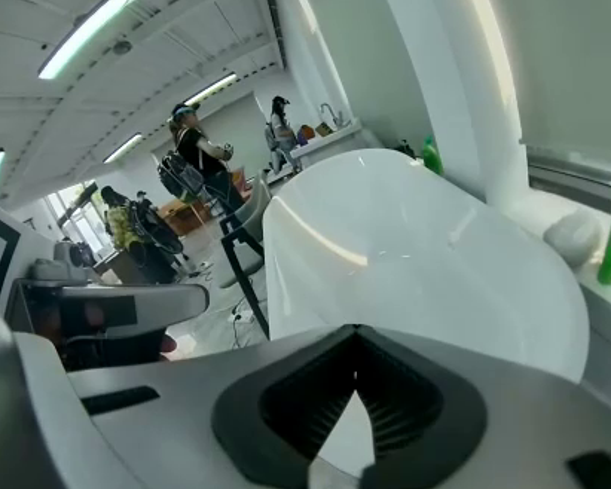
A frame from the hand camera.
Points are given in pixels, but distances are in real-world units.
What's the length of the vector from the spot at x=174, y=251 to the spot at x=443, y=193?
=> Just about 260.1 centimetres.
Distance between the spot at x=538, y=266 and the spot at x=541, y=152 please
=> It comes to 53.6 centimetres.
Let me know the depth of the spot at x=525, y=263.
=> Around 30.2 centimetres.
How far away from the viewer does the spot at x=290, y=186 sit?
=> Close to 106.8 centimetres.
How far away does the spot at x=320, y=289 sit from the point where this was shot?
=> Looks like 88.8 centimetres.
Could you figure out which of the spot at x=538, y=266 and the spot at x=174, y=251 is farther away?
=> That would be the spot at x=174, y=251.
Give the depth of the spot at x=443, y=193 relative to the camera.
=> I'd say 56.1 centimetres.
